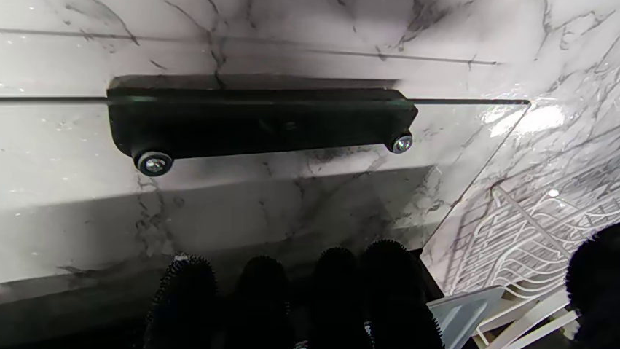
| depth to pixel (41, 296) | 0.20 metres |
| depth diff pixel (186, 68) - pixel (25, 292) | -0.05 metres |
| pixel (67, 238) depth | 0.18 metres |
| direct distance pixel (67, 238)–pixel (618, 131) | 0.43 metres |
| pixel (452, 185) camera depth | 0.29 metres |
